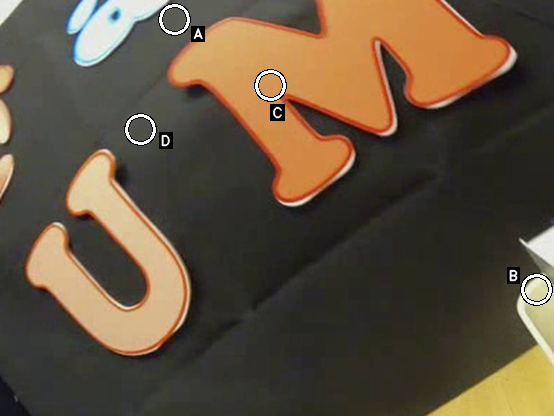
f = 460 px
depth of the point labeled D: 70.6 cm
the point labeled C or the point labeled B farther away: the point labeled C
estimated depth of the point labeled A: 67.4 cm
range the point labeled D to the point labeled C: 22.4 cm
